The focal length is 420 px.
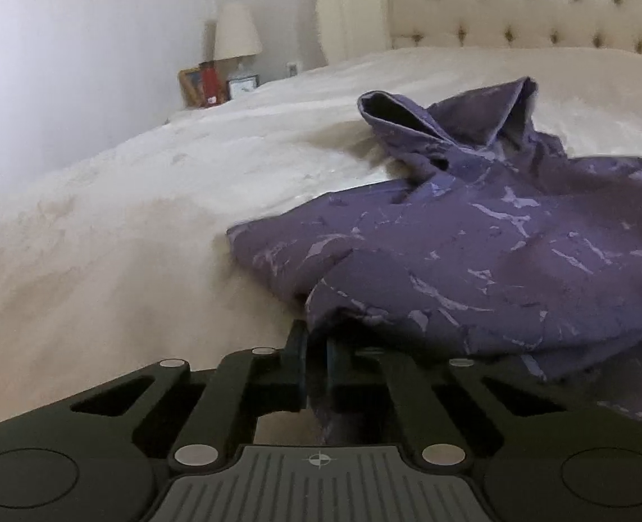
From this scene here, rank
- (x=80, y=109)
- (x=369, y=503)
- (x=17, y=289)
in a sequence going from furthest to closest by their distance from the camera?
(x=80, y=109)
(x=17, y=289)
(x=369, y=503)

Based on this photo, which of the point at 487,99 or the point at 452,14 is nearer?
the point at 487,99

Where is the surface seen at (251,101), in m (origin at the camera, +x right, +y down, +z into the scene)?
(-0.148, -0.336, 0.834)

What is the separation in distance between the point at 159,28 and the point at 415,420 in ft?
5.139

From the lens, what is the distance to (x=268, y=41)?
1460 mm

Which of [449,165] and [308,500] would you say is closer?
[308,500]

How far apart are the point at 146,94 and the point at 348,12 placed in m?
0.757

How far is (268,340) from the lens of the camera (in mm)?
191

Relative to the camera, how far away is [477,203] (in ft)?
0.869

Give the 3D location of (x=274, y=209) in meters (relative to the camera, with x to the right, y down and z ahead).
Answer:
(-0.037, -0.040, 0.330)

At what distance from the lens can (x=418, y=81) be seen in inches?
34.20

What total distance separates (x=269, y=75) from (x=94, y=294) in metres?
1.490

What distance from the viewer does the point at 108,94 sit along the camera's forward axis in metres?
1.145

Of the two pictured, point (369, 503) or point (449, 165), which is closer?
point (369, 503)

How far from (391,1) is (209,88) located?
69.5cm

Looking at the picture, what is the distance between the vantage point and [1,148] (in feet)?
2.840

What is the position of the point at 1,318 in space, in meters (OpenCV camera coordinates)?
(-0.206, 0.040, 0.211)

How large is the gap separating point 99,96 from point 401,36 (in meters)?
1.008

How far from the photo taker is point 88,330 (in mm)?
207

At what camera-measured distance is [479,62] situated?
0.936 meters

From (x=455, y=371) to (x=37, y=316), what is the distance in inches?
9.53

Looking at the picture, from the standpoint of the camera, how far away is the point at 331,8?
127.8cm

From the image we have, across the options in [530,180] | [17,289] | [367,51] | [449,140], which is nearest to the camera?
[17,289]
